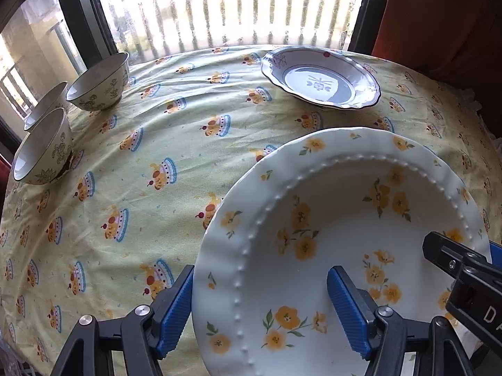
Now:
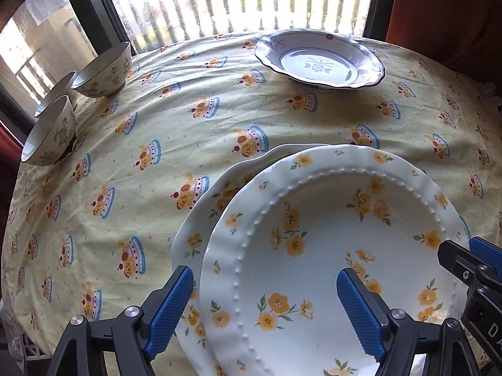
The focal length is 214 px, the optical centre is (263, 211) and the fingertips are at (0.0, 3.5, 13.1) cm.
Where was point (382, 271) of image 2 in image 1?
[401, 273]
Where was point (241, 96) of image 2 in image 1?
[252, 114]
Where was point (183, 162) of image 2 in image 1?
[203, 182]
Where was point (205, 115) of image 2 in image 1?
[218, 133]
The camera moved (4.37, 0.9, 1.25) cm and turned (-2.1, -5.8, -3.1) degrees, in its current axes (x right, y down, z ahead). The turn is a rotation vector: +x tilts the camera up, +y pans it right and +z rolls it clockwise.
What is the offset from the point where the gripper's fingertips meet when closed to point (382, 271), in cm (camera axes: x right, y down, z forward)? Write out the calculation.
Same point in image 1: (401, 273)
Lens distortion: too large to triangulate
Depth by eye ≈ 12.2 cm
Right of the camera ≈ 7.9 cm
Down from the camera ≈ 4.0 cm
From the fingertips = (right, down, depth) - fingertips = (7.9, 4.0, 12.2) - (0.0, 3.5, 13.1) = (7.9, 0.5, -0.9) cm
Between the fingers? no
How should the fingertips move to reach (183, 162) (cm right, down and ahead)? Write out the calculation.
Same point in image 1: (203, 182)
Lens distortion: too large to triangulate
Depth by eye ≈ 20.3 cm
Right of the camera ≈ -8.2 cm
Down from the camera ≈ -4.9 cm
From the fingertips = (right, down, depth) - fingertips = (-8.2, -4.9, 20.3) - (0.0, 3.5, 13.1) = (-8.2, -8.4, 7.2) cm
Between the fingers? no
